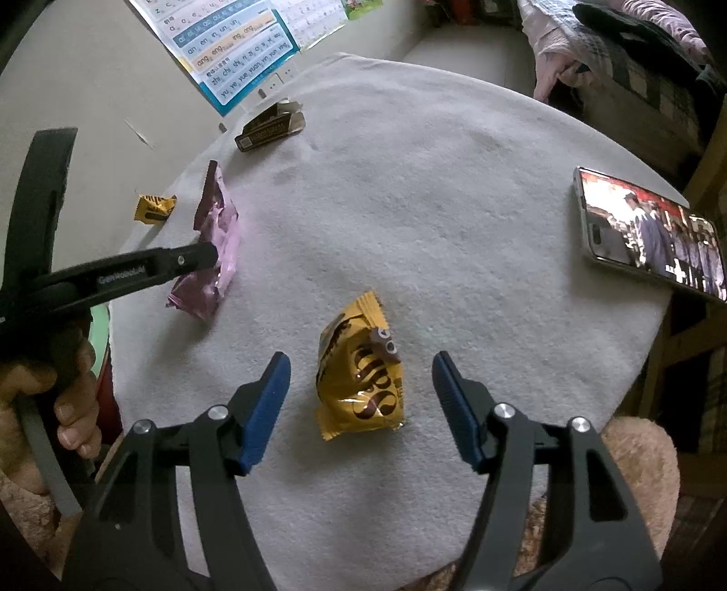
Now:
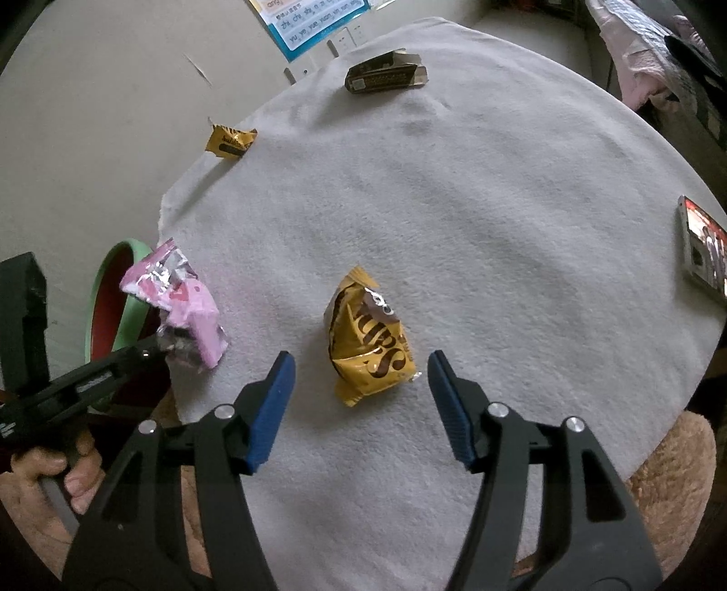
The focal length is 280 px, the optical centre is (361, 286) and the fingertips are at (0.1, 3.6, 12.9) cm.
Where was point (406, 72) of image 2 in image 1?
[283, 122]
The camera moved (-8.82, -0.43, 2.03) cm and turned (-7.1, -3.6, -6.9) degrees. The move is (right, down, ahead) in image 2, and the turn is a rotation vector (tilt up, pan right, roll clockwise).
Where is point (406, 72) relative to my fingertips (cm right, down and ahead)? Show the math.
Match in image 1: (283, 122)
Lens distortion: too large to triangulate
Depth by eye: about 21.7 cm
Right of the camera: about 4.5 cm
Down from the camera: about -21.4 cm
From the fingertips = (right, down, depth) - fingertips = (4.5, -21.4, 21.7) - (0.1, 3.6, 12.9) = (4.4, -25.0, 8.8) cm
Between the fingers? no
